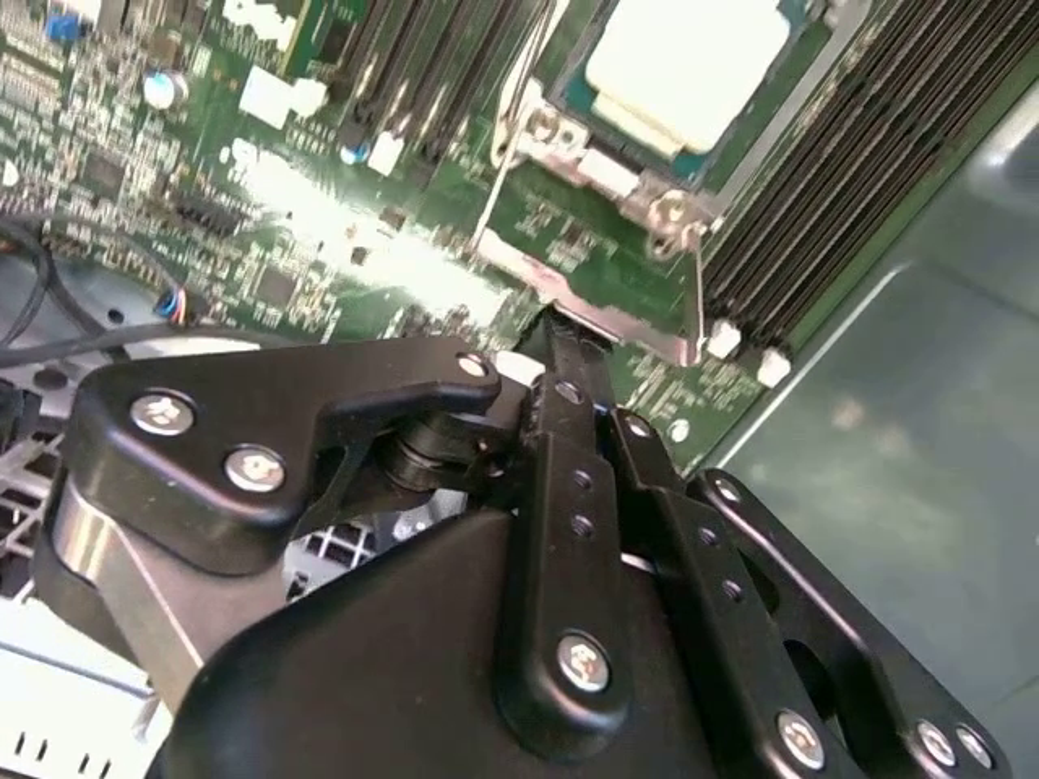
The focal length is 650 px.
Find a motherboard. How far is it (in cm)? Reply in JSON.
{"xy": [672, 171], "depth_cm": 18.5}
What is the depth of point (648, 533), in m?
0.098
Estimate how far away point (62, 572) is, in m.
0.074
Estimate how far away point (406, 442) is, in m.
0.108
